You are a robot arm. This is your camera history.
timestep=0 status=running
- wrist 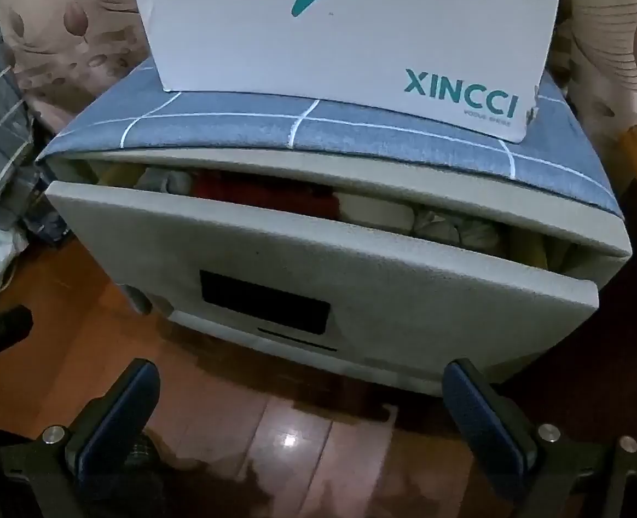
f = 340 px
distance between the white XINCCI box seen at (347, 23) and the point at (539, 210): 152 mm
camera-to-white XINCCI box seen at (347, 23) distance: 162 mm
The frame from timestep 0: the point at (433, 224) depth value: 269 mm
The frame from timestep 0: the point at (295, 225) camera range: 185 mm
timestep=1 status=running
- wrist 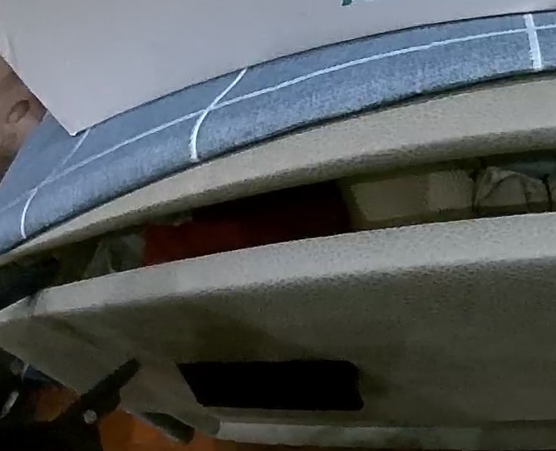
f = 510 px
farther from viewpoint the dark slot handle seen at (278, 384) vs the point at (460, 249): The dark slot handle seen at (278, 384)
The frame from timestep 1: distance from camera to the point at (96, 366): 310 mm
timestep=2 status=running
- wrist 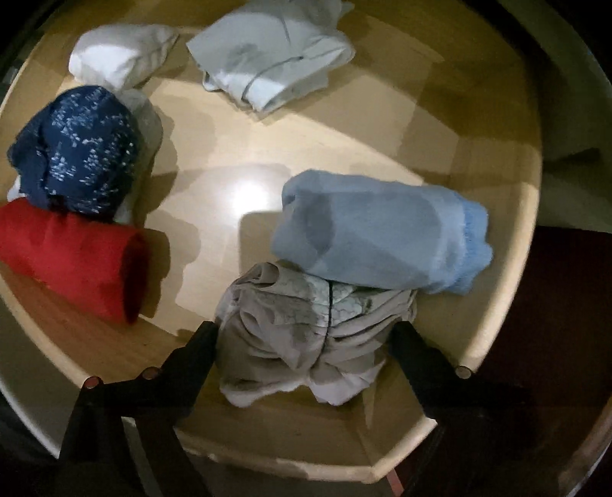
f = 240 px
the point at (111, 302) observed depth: 87 mm
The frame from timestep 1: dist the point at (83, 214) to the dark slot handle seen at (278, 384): 126 mm
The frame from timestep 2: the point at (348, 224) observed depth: 80 mm
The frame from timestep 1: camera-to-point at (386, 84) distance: 162 mm
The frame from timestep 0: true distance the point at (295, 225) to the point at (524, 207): 130 mm
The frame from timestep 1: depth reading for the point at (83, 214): 234 mm
